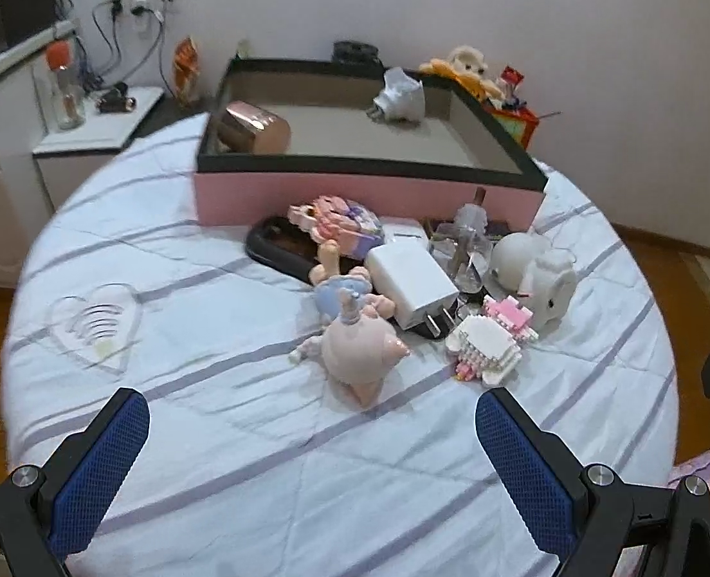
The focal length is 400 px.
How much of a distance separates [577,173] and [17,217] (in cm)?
202.0

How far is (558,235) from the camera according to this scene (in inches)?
13.78

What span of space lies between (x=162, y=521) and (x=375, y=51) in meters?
1.17

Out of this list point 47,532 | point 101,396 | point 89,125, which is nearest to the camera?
point 47,532

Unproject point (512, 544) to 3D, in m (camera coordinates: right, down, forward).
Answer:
(0.086, 0.132, 0.163)

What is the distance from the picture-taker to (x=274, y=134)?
316 mm

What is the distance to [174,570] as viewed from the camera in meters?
0.13

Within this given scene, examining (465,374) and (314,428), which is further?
(465,374)

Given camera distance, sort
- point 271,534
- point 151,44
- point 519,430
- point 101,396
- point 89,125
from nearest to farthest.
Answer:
point 519,430 → point 271,534 → point 101,396 → point 89,125 → point 151,44

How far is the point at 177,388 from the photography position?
0.19m

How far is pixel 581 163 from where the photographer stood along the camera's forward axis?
1.43m

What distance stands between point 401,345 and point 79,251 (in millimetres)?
232

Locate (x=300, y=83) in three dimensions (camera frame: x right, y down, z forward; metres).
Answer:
(-0.060, -0.242, 0.421)

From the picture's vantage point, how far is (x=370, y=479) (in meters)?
0.18

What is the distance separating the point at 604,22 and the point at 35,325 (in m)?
1.67

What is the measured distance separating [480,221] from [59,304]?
11.32 inches

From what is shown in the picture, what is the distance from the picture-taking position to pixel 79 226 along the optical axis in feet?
0.83

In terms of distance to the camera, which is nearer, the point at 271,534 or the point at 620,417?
the point at 271,534

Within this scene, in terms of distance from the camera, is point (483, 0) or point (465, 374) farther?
point (483, 0)

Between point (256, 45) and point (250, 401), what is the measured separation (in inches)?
46.03

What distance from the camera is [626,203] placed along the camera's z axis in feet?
5.28

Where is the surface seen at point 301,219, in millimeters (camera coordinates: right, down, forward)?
(-34, -44, 251)

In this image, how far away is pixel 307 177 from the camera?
0.27 metres
